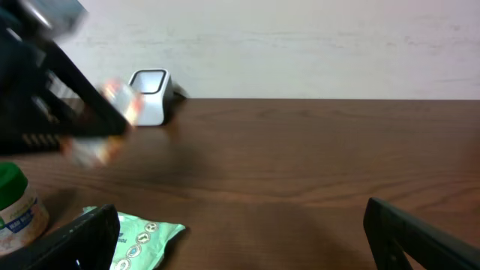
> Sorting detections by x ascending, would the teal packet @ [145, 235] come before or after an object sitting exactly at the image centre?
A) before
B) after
A)
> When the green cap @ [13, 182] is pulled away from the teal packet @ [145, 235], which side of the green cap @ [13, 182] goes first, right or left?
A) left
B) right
A)
